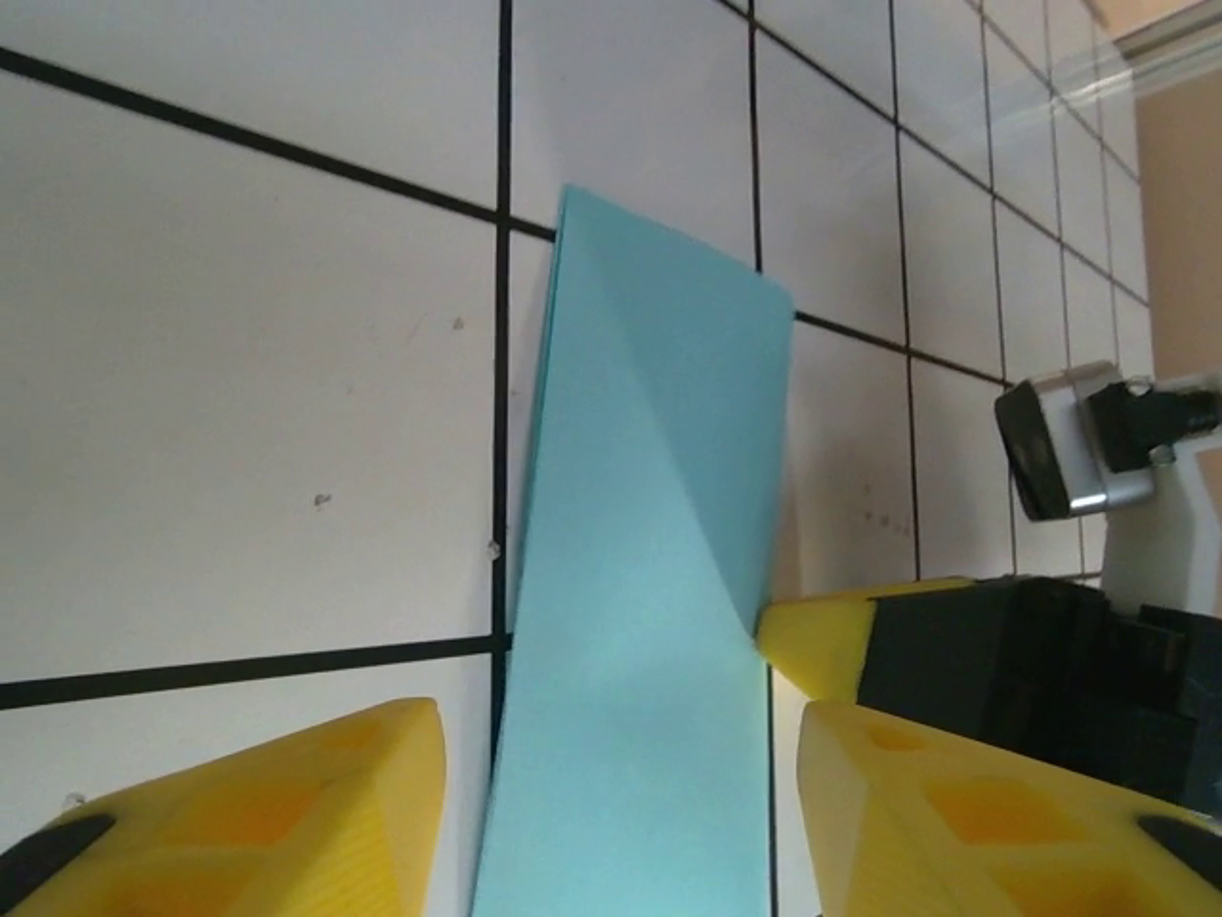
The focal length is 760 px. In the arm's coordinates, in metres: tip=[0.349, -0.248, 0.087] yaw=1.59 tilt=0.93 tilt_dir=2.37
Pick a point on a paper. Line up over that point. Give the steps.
Paper: pixel (631, 782)
Where the gripper would land: (352, 675)
Offset right in the image ~ 0.076 m
Offset up in the image ~ -0.033 m
Image right, in the arm's axes = (cos(yaw), sin(yaw)) = (cos(1.59), sin(1.59)) = (-0.019, 1.000)
Image up, in the arm's axes = (-sin(yaw), cos(yaw)) = (-1.000, -0.019)
Move = offset right * image right + offset up * image up = 0.076 * (-0.019, 1.000) + (-0.033) * (-1.000, -0.019) = (0.032, 0.077) m
Goal = tip + move = (0.349, -0.248) + (0.032, 0.077) = (0.381, -0.171) m
Length of the move = sqrt(0.032**2 + 0.077**2) = 0.083 m
Already lined up (within 0.02 m)? 0.083 >= 0.02, so no
